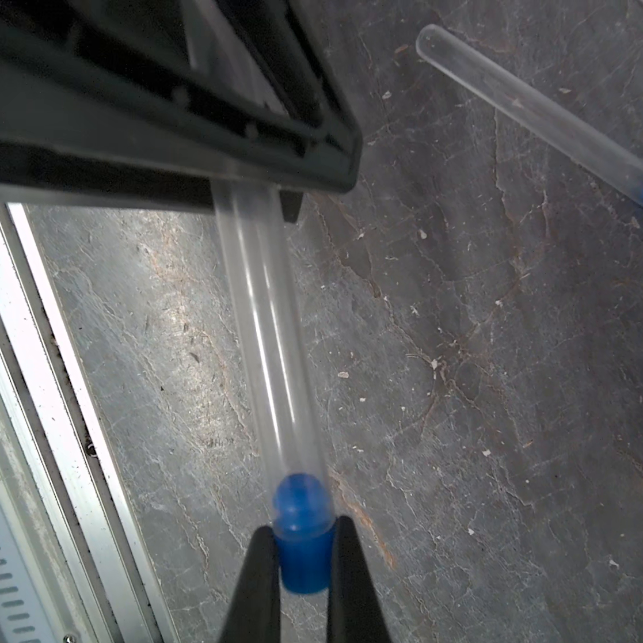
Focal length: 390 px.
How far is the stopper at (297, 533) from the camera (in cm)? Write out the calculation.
True size ≈ 1.3 cm
Endpoints: (274, 533), (333, 533)
Size in the image = 333 - 274 = 59 px
Distance from the camera = focal length * true size / size in the image = 390 * 1.3 / 59 = 8.6 cm
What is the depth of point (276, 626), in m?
0.07
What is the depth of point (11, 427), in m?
0.26
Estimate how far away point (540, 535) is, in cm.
25.2
